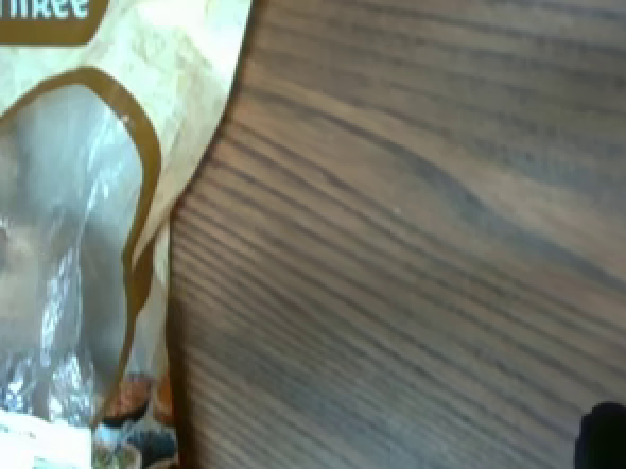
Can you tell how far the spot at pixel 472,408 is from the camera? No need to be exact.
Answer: Close to 17 cm.
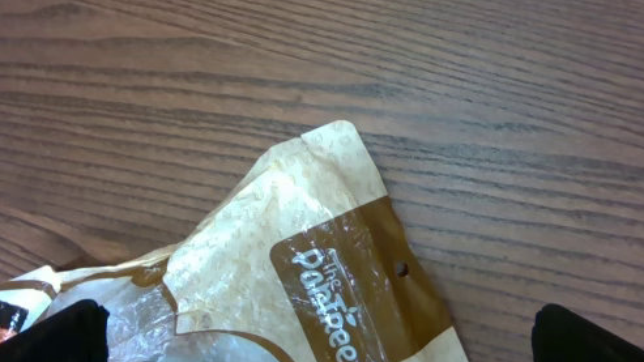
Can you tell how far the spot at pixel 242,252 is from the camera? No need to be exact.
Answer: Close to 19 cm.
